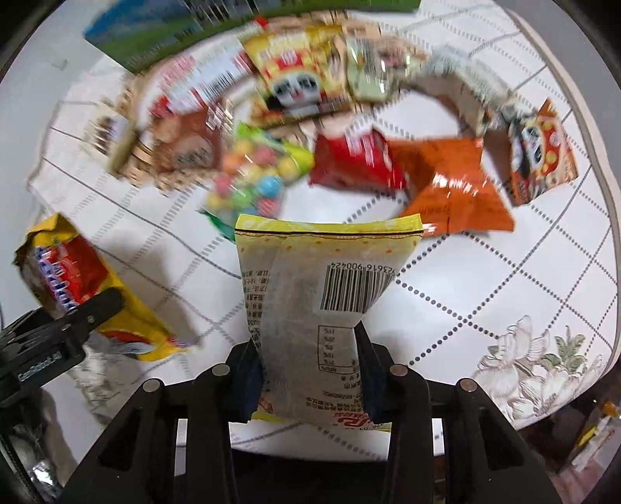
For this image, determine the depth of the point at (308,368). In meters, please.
around 0.088 meters

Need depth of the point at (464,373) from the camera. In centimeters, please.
around 13.6 centimeters

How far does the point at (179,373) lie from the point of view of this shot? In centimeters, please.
around 18.4 centimeters

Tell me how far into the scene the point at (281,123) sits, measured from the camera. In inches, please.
around 7.1 inches

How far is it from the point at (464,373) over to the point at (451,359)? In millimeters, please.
around 18 millimeters

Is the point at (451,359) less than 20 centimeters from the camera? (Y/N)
Y

